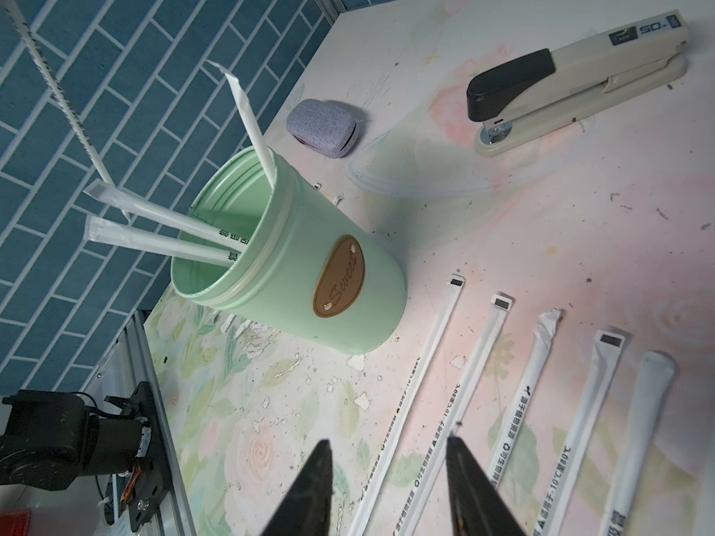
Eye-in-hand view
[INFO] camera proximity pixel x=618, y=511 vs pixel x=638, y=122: pixel x=618, y=511
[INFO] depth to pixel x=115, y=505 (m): 0.43
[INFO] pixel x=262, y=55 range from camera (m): 0.64
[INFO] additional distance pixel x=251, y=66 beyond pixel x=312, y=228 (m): 0.45
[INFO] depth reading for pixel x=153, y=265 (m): 0.66
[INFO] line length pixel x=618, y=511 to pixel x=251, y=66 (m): 0.78
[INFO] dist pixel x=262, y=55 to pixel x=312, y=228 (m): 0.61
